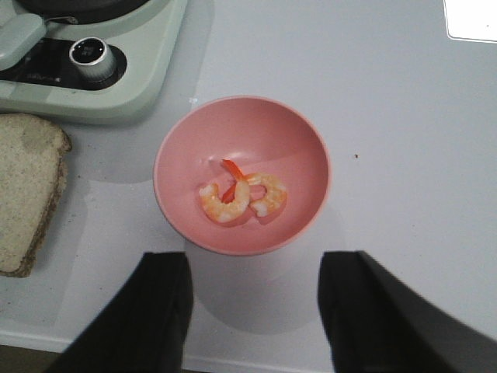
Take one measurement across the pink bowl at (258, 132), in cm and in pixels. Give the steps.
Real size: about 13.1 cm
Edge pixels: (154, 176), (330, 176)
Size in the image = 330 - 154 = 176 px
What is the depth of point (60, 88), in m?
0.32
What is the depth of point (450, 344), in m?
0.07
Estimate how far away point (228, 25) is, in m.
0.43
